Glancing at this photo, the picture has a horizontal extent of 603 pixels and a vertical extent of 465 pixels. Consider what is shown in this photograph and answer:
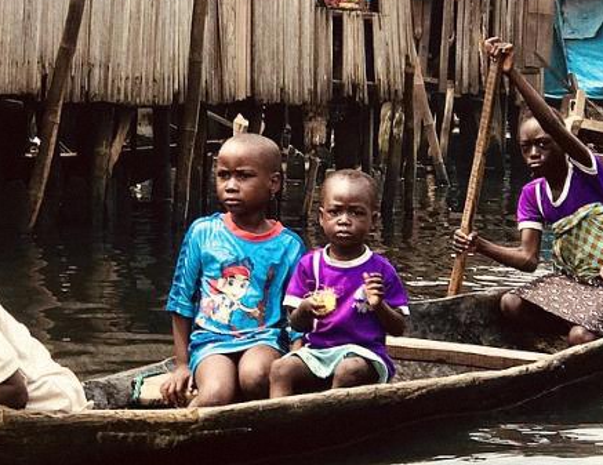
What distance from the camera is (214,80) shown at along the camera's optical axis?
43.4ft

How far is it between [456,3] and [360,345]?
15517mm

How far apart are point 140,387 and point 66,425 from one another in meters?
1.33

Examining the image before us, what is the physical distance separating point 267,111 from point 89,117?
1913 mm

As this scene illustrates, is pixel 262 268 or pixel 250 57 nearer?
pixel 262 268

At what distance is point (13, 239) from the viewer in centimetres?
1229

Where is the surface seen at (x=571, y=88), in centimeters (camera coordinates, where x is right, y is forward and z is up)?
(444, 2581, 236)

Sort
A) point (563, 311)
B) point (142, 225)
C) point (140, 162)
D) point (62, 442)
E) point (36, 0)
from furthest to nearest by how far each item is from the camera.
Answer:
1. point (140, 162)
2. point (142, 225)
3. point (36, 0)
4. point (563, 311)
5. point (62, 442)

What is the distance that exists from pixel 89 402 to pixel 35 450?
0.83m

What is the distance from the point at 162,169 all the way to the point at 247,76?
6.20 ft

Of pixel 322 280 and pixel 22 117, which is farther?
pixel 22 117

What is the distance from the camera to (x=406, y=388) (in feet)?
17.8

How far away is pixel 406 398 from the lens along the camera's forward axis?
5.43 m

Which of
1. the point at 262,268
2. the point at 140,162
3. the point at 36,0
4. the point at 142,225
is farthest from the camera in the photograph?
the point at 140,162

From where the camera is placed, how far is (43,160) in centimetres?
1182

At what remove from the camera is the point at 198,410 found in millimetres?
4662

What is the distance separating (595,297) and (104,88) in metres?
6.08

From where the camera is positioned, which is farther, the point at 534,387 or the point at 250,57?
the point at 250,57

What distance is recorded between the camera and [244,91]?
1354 cm

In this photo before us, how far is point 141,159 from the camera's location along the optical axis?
1695 cm

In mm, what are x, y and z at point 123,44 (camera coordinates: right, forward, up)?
(-1447, 12553, 1527)

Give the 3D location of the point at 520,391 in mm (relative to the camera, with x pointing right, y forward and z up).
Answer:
(867, 6175, -629)

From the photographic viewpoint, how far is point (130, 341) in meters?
7.95
